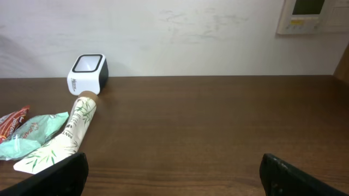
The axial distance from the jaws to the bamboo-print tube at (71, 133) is 7 inches.
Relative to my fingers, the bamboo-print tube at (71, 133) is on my left.
